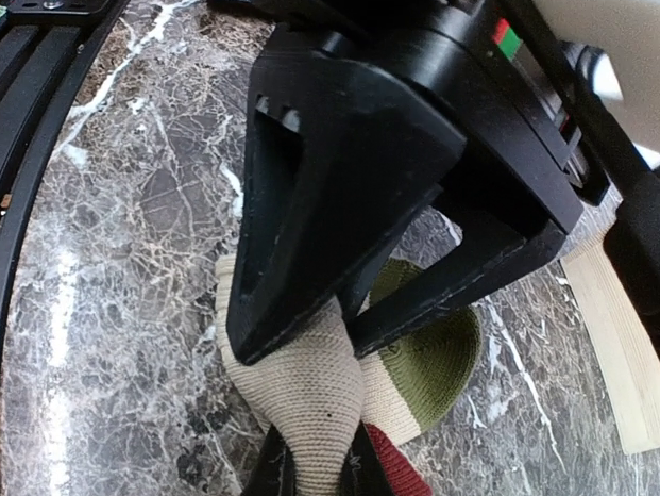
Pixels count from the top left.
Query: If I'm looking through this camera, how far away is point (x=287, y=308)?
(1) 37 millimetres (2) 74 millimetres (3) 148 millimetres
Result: 2
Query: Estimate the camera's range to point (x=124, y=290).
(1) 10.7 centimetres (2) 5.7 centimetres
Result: 1
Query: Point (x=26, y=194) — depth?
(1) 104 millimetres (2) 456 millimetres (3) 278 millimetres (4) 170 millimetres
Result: 1
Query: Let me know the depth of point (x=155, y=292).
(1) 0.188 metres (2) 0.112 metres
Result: 2
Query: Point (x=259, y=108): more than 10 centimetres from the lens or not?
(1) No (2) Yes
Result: 1
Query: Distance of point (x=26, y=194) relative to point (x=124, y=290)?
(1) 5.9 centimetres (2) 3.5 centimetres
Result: 1
